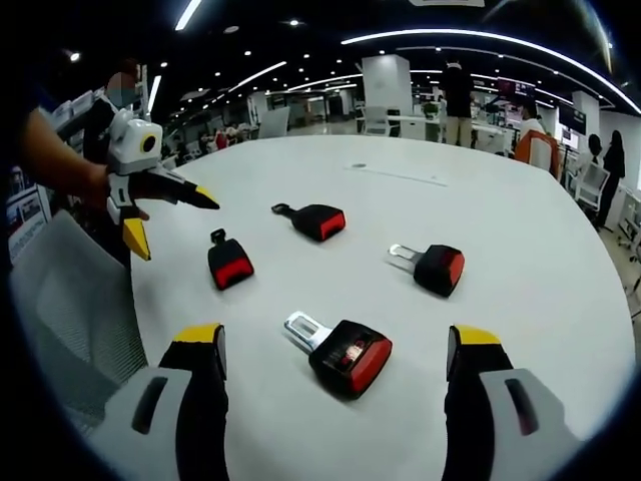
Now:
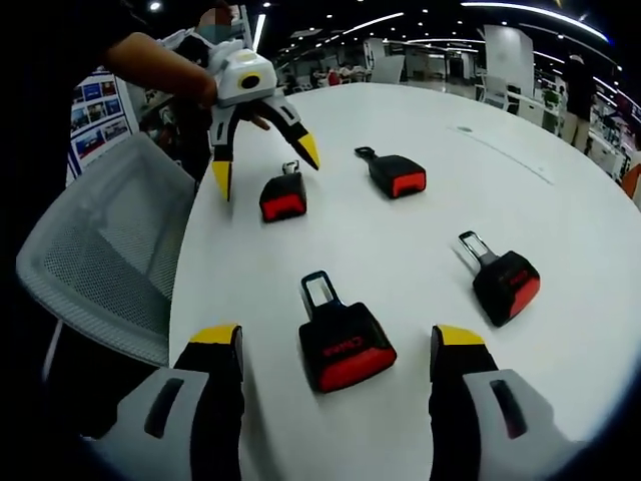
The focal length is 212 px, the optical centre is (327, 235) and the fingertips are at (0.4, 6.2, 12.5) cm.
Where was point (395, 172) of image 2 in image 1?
[320, 219]
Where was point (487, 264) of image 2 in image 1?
[417, 261]
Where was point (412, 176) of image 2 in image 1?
[334, 218]
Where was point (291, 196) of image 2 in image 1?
[239, 261]
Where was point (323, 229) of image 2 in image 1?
[273, 282]
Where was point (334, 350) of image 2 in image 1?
[348, 358]
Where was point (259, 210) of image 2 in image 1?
[212, 281]
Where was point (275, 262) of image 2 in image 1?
[247, 321]
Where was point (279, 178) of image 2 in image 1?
[216, 248]
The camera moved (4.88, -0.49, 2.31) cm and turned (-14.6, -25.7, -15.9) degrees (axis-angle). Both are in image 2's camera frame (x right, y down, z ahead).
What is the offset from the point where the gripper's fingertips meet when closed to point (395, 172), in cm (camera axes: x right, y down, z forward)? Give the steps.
In image 1: (320, 219)
Lens distortion: too large to triangulate
Estimated depth ≈ 22.5 cm
Right of the camera ≈ 7.6 cm
Down from the camera ≈ -7.1 cm
From the fingertips = (right, down, depth) - fingertips = (7.6, -7.1, 22.5) - (0.4, 6.2, 12.5) = (7.2, -13.3, 10.0) cm
Would the fingertips close on that exact spot? no
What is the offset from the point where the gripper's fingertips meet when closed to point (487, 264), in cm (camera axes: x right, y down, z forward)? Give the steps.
In image 1: (417, 261)
Lens distortion: too large to triangulate
Estimated depth ≈ 14.4 cm
Right of the camera ≈ 13.8 cm
Down from the camera ≈ 2.5 cm
From the fingertips = (right, down, depth) - fingertips = (13.8, 2.5, 14.4) - (0.4, 6.2, 12.5) = (13.4, -3.7, 1.9) cm
Would the fingertips close on that exact spot? no
